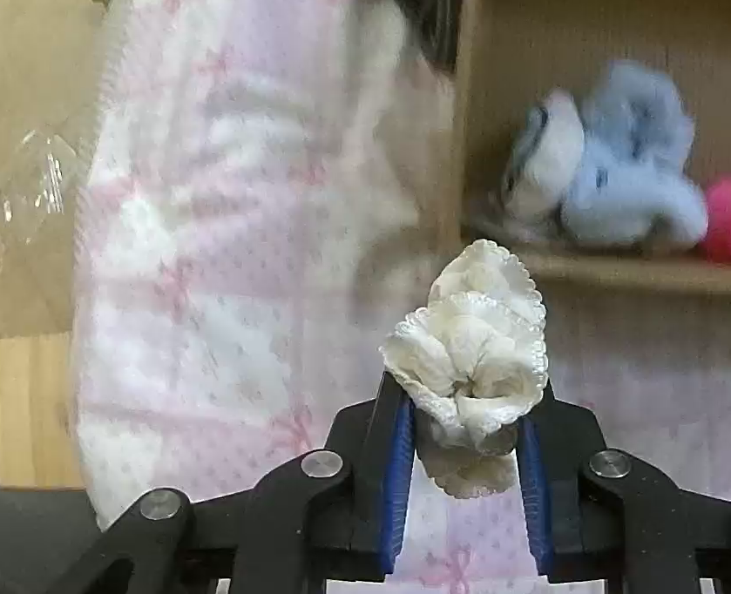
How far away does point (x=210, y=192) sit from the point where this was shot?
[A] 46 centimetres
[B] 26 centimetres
[B] 26 centimetres

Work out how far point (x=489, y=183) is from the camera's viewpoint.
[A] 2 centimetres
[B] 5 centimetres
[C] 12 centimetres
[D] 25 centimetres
[D] 25 centimetres

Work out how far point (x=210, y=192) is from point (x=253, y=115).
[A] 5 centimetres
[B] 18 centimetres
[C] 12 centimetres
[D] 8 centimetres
[A] 5 centimetres

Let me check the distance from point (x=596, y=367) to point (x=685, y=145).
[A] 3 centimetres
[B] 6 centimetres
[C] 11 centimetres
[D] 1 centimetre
[C] 11 centimetres

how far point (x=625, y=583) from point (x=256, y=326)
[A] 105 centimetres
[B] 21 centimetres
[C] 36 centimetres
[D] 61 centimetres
[B] 21 centimetres

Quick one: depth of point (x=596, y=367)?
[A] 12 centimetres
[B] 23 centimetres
[B] 23 centimetres

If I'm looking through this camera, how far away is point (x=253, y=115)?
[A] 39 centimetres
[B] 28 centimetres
[B] 28 centimetres

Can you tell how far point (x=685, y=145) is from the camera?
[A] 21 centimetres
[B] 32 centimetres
[A] 21 centimetres

